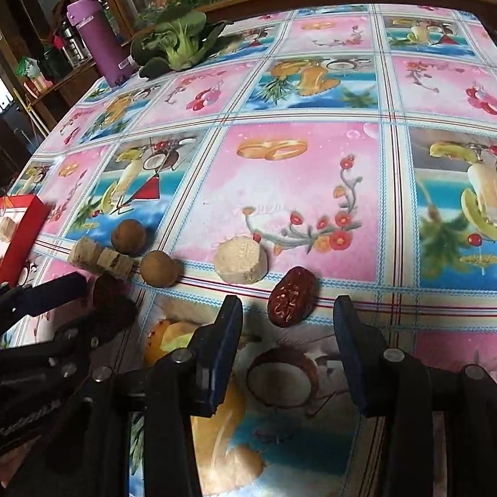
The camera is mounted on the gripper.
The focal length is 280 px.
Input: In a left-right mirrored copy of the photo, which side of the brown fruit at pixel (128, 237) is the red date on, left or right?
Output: left
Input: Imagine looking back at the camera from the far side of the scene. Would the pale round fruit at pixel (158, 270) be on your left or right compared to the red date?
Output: right
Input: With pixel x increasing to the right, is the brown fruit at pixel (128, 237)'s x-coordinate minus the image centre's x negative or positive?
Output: negative
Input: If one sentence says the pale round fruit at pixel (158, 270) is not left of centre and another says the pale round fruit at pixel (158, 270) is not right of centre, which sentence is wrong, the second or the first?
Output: the first
